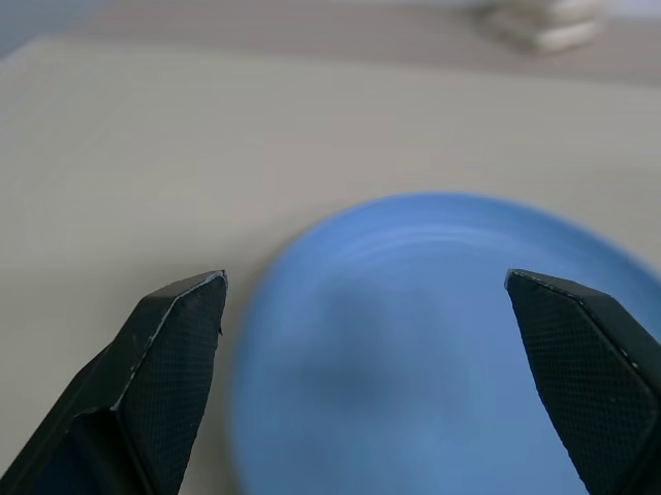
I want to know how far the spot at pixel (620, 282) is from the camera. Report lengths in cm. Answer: 18.8 centimeters
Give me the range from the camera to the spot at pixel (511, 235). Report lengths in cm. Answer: 20.7 centimeters
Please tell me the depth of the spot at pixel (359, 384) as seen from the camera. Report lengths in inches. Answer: 5.8 inches
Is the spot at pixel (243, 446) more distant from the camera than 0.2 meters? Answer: No
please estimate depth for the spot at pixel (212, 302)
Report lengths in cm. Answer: 9.4 centimeters
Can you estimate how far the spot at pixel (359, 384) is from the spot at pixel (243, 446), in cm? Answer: 4.5 centimeters
